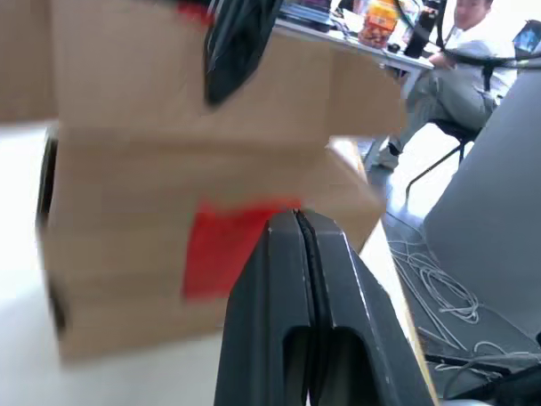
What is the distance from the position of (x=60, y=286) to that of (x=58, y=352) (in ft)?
0.211

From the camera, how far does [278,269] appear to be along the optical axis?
6.4 cm

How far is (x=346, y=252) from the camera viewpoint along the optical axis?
7.0 centimetres

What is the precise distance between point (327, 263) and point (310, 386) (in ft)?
0.074

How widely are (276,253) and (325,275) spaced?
1.0cm

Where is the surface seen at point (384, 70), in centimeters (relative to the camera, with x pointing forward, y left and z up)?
(18.7, -6.2, 7.1)

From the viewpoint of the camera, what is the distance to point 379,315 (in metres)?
0.060

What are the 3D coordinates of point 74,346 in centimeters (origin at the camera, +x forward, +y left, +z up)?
(15.3, 8.6, -6.3)

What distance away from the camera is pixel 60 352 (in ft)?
0.509

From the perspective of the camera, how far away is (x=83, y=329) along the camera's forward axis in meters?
0.146

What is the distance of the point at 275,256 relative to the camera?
0.066 meters

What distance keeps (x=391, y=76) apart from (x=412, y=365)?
0.167m

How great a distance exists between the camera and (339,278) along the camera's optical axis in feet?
0.210

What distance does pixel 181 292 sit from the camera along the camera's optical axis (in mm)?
141
